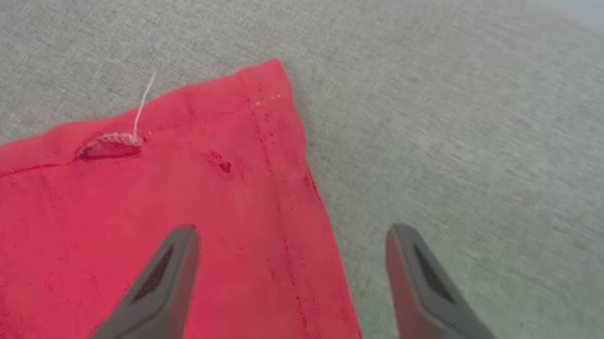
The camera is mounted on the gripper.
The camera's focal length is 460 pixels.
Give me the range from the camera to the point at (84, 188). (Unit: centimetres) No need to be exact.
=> 18
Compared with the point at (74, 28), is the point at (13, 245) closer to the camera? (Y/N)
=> Y
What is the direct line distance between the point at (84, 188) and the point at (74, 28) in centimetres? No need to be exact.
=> 8
